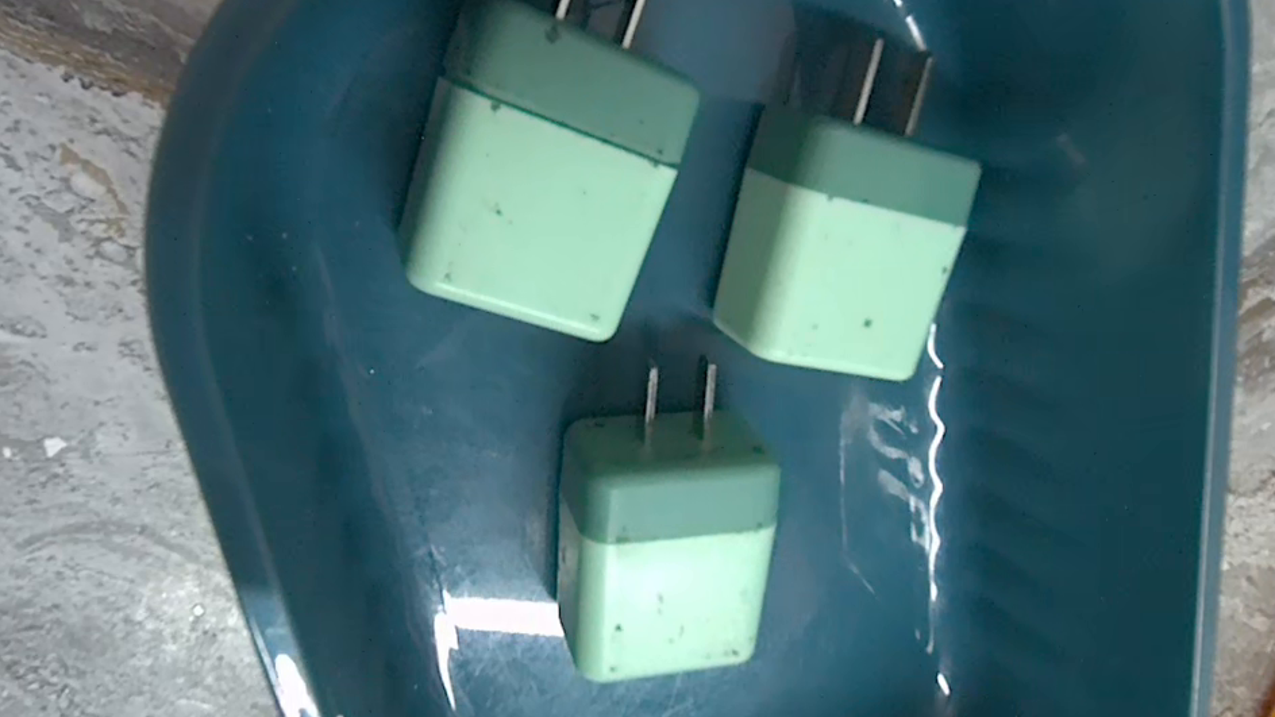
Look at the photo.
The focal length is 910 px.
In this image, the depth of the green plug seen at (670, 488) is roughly 17.4 cm.
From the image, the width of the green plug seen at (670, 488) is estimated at 4.3 cm.
